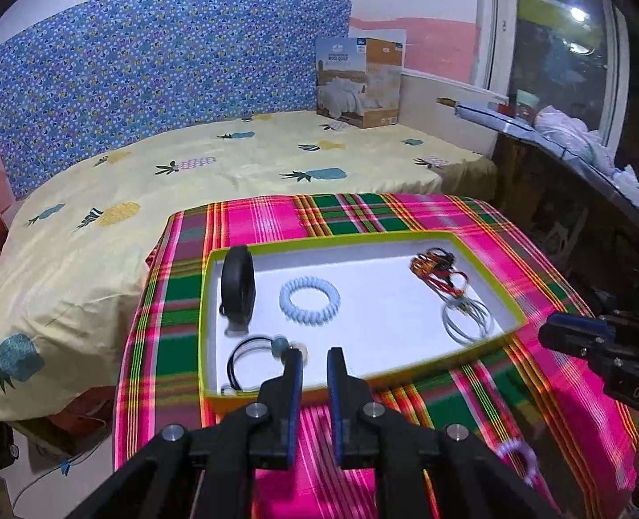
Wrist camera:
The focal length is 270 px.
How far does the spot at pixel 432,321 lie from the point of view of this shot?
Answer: 23.8 cm
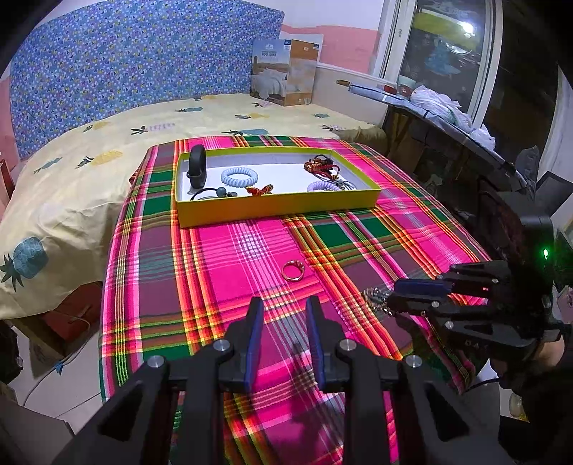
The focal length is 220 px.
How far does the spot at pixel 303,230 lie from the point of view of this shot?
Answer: 25.3 cm
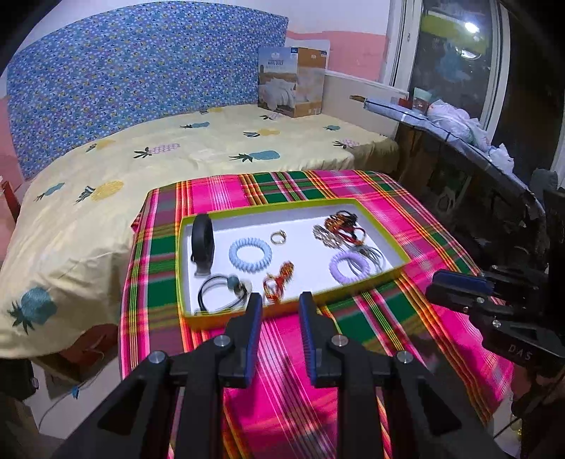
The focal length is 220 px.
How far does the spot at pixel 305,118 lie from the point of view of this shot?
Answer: 128.9 cm
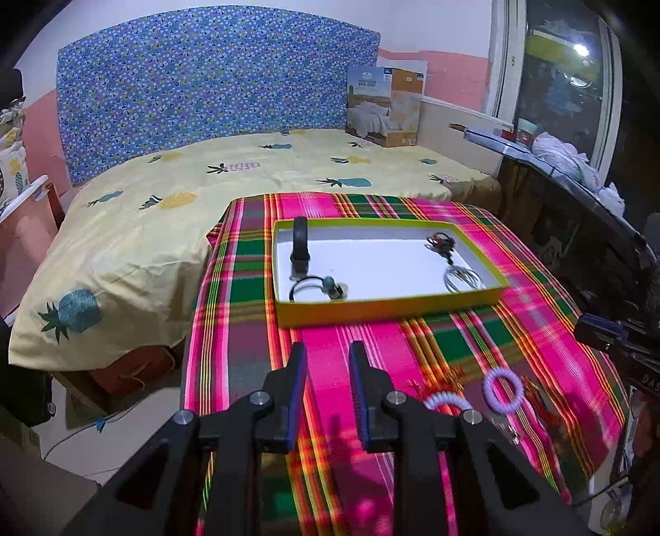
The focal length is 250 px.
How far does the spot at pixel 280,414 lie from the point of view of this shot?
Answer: 7.2 cm
